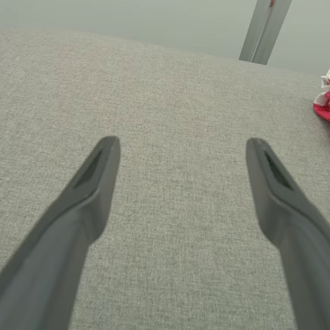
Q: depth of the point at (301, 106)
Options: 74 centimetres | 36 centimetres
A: 36 centimetres
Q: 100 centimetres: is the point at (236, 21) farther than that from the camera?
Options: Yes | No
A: No
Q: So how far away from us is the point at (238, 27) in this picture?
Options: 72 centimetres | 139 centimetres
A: 72 centimetres
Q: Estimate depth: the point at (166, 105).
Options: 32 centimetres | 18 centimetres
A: 32 centimetres
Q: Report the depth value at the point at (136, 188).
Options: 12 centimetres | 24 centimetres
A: 24 centimetres
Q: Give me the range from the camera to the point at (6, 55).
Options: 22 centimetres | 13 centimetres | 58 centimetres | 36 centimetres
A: 36 centimetres
